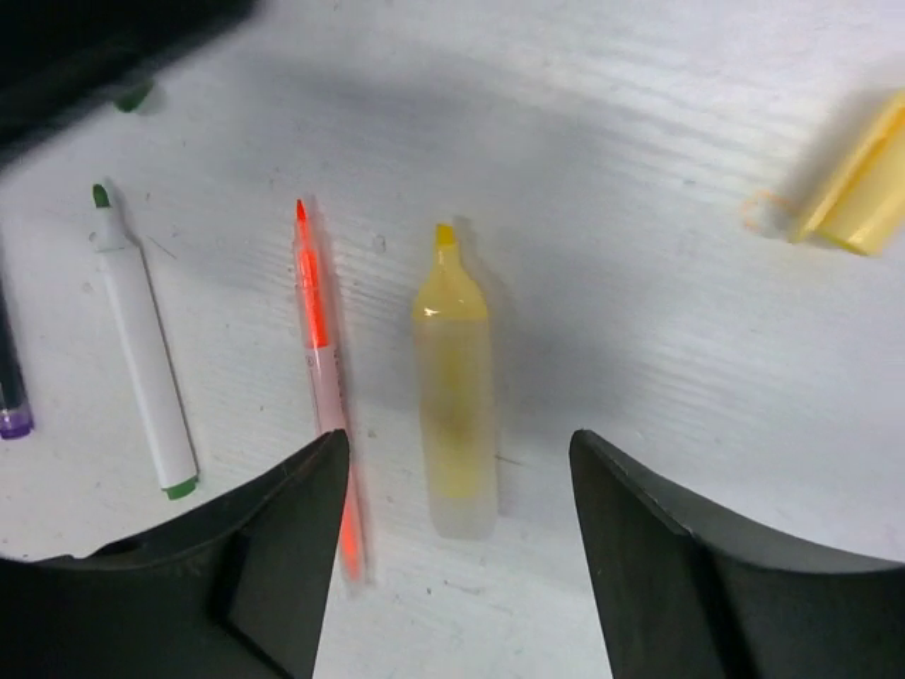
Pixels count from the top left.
Operator: How much reach is still needed along the approach axis to get level with the yellow cap at (x=856, y=212)?
Options: 1.7 centimetres | 0.8 centimetres | 3.4 centimetres | 7.1 centimetres
Robot: 3.4 centimetres
Operator: Which is in closer range of the fingertips, the yellow highlighter at (x=450, y=318) or the green cap at (x=187, y=487)?
Options: the green cap | the yellow highlighter
Robot: the yellow highlighter
Operator: Is the yellow cap at (x=856, y=212) positioned to the left or right of the gripper in this frame?
Options: left | right
Robot: right
